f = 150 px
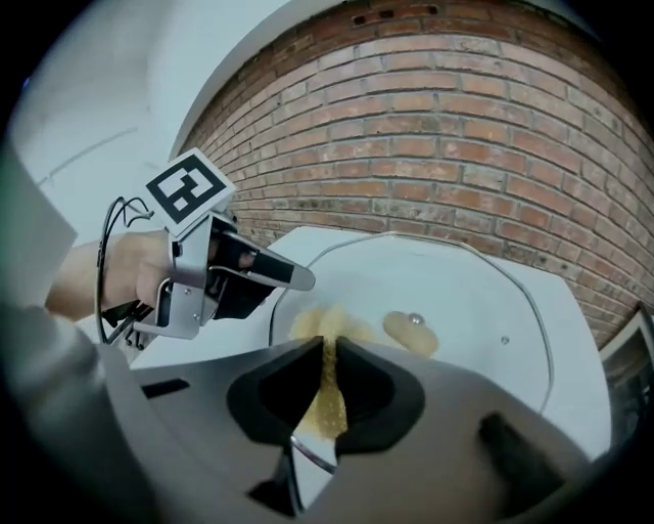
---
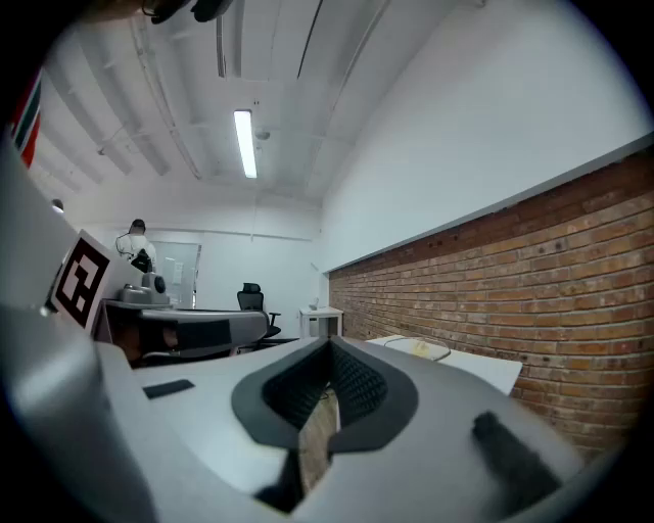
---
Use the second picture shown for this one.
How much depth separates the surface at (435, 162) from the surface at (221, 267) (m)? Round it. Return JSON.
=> {"estimate_m": 1.87}
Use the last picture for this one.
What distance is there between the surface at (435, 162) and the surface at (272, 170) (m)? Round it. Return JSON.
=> {"estimate_m": 2.78}
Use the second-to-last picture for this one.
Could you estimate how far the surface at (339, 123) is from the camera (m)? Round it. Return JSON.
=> {"estimate_m": 0.37}
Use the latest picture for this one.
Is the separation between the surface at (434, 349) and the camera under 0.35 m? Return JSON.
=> {"estimate": false}
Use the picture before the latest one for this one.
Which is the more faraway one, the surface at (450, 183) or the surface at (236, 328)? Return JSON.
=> {"estimate": "surface at (450, 183)"}
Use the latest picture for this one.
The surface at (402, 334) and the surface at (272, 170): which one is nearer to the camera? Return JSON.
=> {"estimate": "surface at (402, 334)"}
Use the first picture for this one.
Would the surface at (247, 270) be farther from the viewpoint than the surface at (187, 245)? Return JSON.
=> {"estimate": true}
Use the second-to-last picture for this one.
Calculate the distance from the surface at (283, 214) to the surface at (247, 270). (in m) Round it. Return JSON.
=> {"estimate_m": 0.65}
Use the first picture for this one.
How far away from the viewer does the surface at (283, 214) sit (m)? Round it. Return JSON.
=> {"estimate_m": 0.72}
